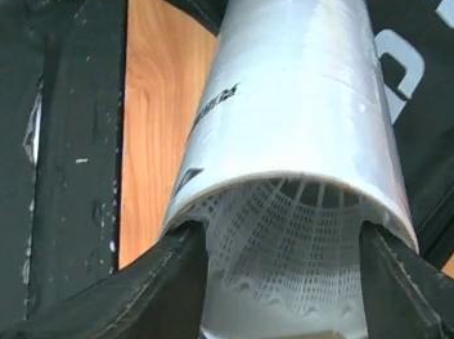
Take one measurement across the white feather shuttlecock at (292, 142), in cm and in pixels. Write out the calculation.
Physical span ≈ 5.7 cm
Edge pixels: (182, 166), (390, 122)
Span in the image = √((390 - 182)² + (166 - 122)²) = 213 px
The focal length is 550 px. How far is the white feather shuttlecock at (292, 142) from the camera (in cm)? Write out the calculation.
Depth = focal length × physical span / span in the image = 550 × 5.7 / 213 = 14.7 cm
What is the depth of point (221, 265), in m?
0.16
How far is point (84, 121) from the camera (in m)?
0.43
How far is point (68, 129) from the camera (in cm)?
42.8
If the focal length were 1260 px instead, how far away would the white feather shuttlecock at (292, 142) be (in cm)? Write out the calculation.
Depth = focal length × physical span / span in the image = 1260 × 5.7 / 213 = 33.7 cm
